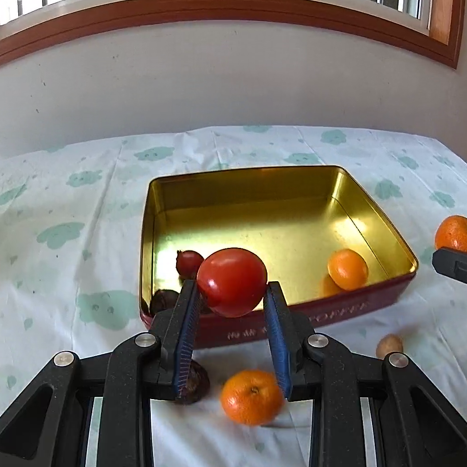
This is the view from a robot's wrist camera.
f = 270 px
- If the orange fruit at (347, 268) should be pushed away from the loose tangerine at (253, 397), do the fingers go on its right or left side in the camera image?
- Left.
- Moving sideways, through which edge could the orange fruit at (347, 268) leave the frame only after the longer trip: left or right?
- Left.
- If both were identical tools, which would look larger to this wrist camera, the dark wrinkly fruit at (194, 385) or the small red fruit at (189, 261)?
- The dark wrinkly fruit.
